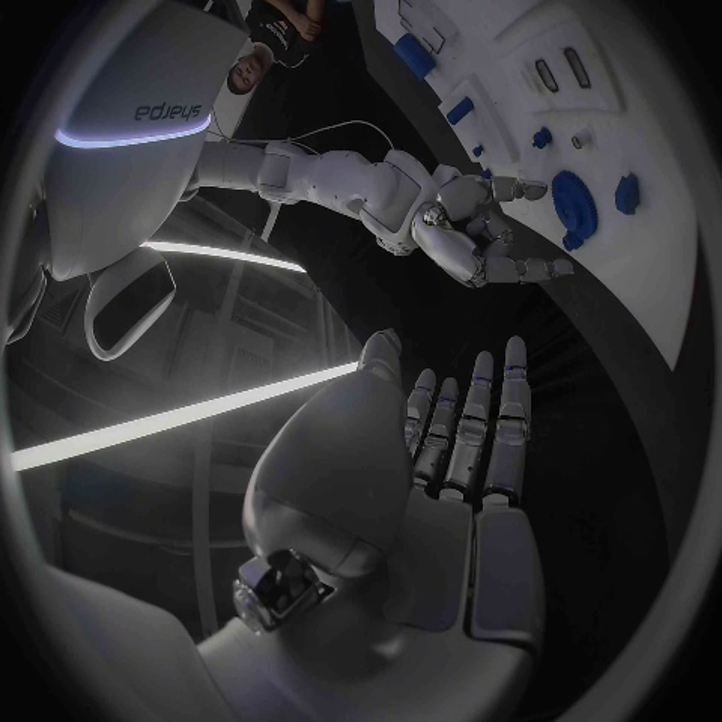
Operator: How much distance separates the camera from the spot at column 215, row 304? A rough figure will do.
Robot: That's 225 centimeters.
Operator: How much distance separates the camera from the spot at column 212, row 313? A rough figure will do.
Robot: That's 220 centimeters.
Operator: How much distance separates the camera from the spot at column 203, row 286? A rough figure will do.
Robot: That's 217 centimeters.
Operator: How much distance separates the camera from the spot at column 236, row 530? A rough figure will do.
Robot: That's 183 centimeters.
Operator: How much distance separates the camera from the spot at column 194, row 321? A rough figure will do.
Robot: That's 206 centimeters.
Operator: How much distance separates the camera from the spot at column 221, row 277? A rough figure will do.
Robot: That's 236 centimeters.
